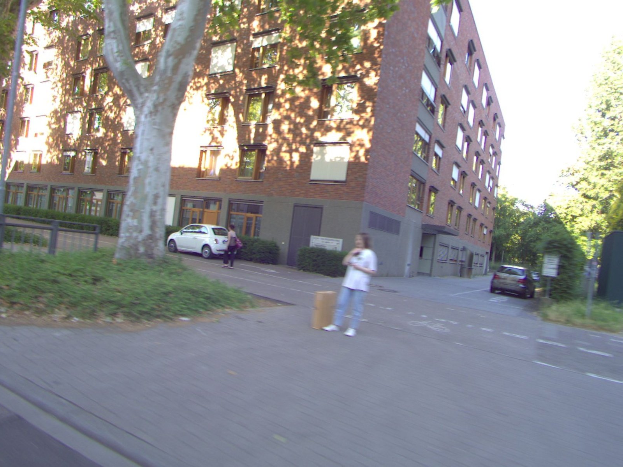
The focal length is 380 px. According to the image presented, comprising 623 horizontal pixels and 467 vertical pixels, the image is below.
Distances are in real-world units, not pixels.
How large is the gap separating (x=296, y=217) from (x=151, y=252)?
40.0ft

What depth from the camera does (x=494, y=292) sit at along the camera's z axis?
811 inches

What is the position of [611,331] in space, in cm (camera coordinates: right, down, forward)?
(784, 247, 989)

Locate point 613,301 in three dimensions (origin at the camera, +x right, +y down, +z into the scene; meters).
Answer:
(11.37, 2.48, 14.29)

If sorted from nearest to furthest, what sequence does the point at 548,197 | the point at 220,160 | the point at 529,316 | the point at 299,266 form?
the point at 529,316 < the point at 299,266 < the point at 220,160 < the point at 548,197

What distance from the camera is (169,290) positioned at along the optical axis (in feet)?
19.6

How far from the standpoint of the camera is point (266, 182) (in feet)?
67.4

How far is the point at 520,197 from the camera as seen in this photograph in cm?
7017

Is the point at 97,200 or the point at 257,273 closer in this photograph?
the point at 257,273

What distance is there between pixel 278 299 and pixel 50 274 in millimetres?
4630

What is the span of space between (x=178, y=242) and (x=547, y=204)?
65.9 metres

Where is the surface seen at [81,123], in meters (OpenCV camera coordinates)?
(-18.43, -8.45, 31.23)

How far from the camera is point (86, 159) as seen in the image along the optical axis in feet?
101

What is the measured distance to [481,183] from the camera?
42.5 m

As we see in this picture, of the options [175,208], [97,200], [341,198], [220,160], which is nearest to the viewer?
[341,198]

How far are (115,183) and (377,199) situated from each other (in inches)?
779

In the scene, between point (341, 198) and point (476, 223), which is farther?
point (476, 223)

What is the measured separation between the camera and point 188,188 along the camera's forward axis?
78.2 feet

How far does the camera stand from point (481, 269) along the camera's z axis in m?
49.3

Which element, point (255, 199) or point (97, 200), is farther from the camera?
point (97, 200)

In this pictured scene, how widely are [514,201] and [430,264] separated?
163 ft

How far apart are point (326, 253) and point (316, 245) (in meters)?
1.15

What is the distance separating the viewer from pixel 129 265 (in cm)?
688
